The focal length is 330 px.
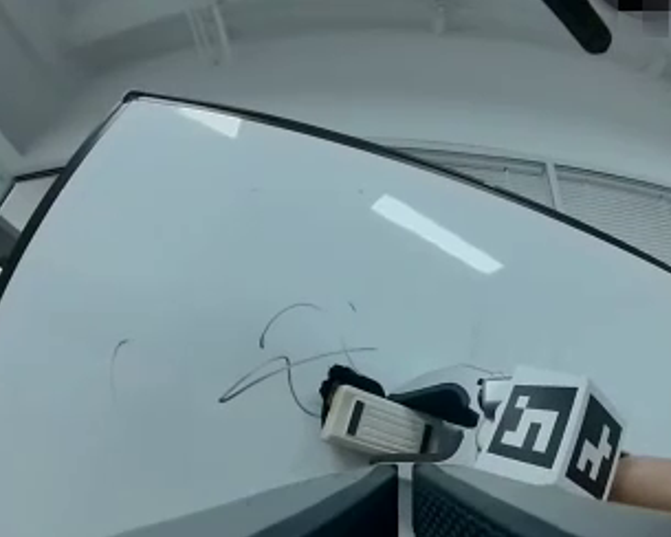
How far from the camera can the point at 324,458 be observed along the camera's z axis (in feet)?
0.940

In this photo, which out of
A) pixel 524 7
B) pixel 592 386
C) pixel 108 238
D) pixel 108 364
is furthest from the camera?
pixel 524 7

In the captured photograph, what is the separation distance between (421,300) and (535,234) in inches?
9.92

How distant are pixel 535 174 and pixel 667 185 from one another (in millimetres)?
658

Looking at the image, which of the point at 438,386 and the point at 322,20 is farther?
the point at 322,20

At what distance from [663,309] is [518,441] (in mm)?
603

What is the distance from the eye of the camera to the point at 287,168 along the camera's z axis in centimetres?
44.8

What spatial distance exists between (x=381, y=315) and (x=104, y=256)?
0.321m

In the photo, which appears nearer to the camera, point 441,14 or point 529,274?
point 529,274

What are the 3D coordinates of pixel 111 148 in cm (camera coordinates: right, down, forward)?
(-31.3, -16.9, 42.9)

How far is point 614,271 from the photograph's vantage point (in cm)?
46.9

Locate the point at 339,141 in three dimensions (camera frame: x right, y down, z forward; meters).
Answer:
(0.003, -0.188, 0.488)

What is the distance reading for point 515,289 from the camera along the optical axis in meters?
0.413

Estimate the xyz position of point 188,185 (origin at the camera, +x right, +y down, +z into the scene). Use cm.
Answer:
(-18.6, -10.4, 41.4)

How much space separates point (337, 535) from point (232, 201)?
39.5cm

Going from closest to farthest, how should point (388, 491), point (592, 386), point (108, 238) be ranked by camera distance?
point (388, 491), point (592, 386), point (108, 238)

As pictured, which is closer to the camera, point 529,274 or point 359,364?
point 359,364

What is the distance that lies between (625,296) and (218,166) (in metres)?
0.682

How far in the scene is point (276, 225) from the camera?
40.3 centimetres

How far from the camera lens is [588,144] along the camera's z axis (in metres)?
1.178

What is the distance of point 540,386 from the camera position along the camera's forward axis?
174 mm

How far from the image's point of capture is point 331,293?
0.371 meters

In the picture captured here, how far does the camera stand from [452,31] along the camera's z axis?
5.711ft
